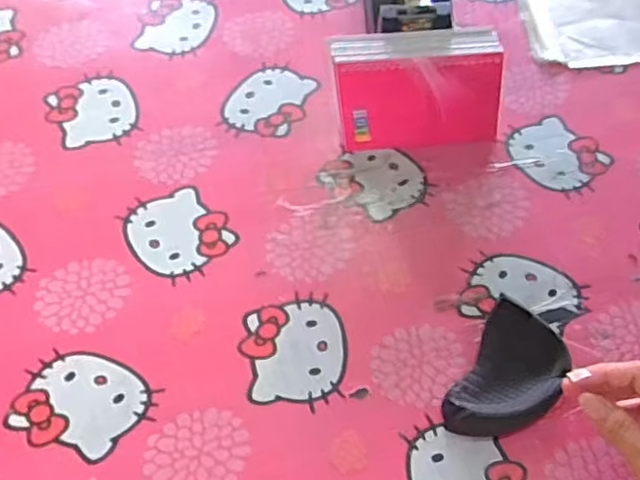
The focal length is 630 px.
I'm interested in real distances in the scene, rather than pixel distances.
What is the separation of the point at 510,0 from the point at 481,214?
0.869ft

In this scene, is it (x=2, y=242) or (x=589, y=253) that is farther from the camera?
(x=2, y=242)

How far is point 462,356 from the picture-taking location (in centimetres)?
43.7

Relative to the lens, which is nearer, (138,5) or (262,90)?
(262,90)

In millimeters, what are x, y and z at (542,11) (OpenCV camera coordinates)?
(227, -230, 638)

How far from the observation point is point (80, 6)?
70.0 centimetres

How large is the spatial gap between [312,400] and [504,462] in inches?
5.47

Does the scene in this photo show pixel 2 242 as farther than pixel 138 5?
No

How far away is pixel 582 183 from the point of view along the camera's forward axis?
51.1 centimetres

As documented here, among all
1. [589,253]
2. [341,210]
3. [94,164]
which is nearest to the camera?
[589,253]

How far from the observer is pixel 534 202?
509 mm

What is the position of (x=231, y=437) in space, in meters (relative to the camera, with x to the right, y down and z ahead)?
(-0.058, 0.134, 0.430)

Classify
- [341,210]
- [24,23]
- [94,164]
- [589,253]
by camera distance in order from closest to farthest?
[589,253] → [341,210] → [94,164] → [24,23]

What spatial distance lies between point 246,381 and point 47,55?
15.43 inches

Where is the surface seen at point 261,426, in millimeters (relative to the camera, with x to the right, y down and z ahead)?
(-38, 128, 430)

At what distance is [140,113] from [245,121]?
92 millimetres

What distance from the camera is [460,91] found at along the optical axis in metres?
0.518

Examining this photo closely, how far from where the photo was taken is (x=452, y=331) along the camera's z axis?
45.0 cm

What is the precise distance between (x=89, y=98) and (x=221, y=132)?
12.9cm

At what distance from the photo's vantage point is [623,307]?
0.443 m

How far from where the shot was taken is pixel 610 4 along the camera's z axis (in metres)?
0.634

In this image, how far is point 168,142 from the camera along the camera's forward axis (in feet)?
1.910

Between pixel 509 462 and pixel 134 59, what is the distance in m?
0.497
